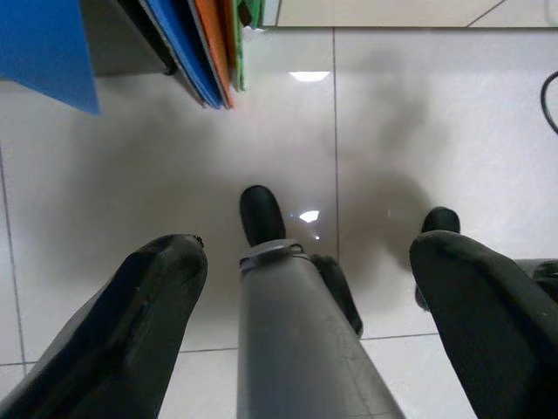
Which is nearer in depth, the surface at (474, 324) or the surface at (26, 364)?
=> The surface at (474, 324).
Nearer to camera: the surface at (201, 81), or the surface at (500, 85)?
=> The surface at (201, 81) is in front.
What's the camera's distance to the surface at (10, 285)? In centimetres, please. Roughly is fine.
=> That's 62 centimeters.
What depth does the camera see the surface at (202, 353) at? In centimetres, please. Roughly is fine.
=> About 65 centimeters.
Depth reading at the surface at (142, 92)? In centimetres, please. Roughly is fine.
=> Somewhere near 59 centimeters.
